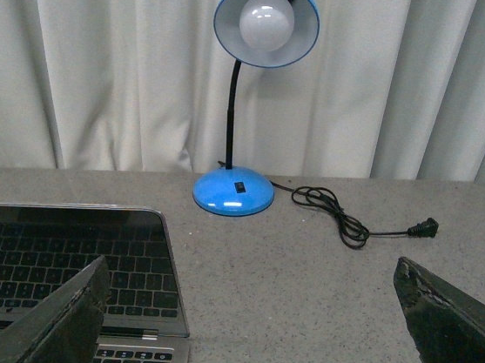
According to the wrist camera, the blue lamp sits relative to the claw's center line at 0.034 m up.
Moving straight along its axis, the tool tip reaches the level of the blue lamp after 0.330 m.
